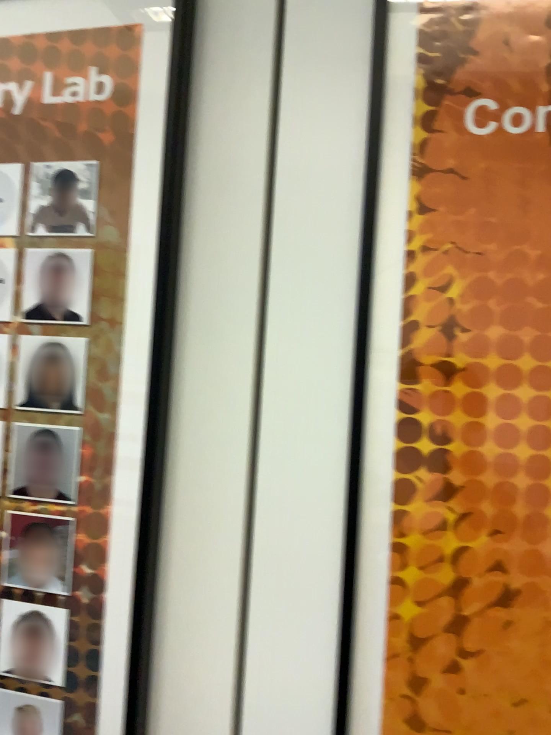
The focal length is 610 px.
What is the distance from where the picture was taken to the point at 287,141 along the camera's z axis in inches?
23.5

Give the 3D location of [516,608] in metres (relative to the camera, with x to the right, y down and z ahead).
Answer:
(0.20, 0.20, 0.50)

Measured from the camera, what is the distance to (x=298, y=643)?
22.1 inches

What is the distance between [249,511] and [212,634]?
0.40 feet

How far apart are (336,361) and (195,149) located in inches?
10.2

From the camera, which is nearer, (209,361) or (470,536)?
(470,536)

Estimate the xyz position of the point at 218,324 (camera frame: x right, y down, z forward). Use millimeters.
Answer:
(-55, -34, 597)

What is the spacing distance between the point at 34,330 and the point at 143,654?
1.12 ft

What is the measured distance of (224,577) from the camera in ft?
1.92

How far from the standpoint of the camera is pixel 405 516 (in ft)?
1.72

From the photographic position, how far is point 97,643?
23.3 inches

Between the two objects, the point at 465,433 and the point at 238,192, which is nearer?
the point at 465,433

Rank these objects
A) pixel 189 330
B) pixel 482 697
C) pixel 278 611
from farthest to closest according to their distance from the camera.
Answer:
pixel 189 330
pixel 278 611
pixel 482 697

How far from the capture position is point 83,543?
23.8 inches

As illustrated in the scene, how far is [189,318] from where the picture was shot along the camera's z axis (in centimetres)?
61

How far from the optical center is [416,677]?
1.69 ft

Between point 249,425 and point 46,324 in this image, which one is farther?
point 46,324

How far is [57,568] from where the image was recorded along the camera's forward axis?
61cm

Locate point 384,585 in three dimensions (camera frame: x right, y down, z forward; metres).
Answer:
(0.09, 0.19, 0.53)

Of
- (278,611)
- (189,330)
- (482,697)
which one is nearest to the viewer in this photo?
(482,697)

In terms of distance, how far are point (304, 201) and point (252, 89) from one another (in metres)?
0.12

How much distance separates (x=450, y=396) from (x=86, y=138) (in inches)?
17.4

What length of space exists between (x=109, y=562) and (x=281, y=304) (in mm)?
298
